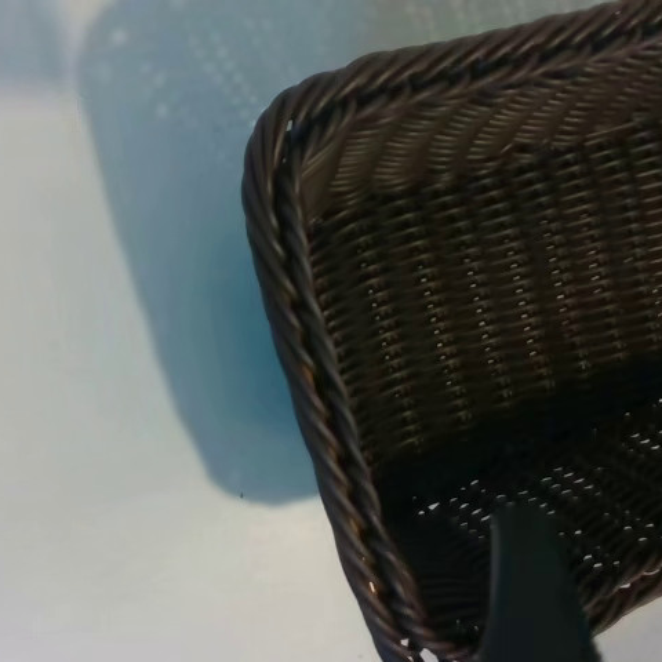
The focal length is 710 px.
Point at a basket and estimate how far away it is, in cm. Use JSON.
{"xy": [520, 231], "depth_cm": 35.2}
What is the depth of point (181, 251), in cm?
30.6
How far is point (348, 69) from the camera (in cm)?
22.4
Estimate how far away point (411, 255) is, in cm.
33.3
